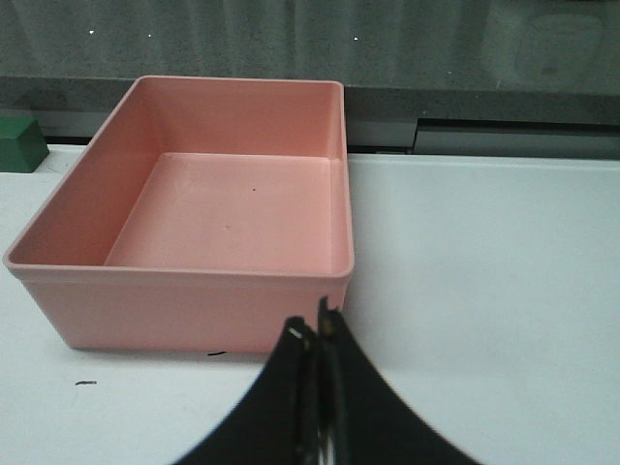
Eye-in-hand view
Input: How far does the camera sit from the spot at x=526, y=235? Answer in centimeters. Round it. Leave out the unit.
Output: 50
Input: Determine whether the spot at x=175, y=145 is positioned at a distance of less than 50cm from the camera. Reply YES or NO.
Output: NO
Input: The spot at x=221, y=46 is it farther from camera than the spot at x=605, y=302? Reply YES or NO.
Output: YES
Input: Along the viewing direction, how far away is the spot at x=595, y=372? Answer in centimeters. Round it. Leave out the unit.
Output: 38
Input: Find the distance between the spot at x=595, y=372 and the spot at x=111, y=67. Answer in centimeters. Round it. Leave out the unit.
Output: 60
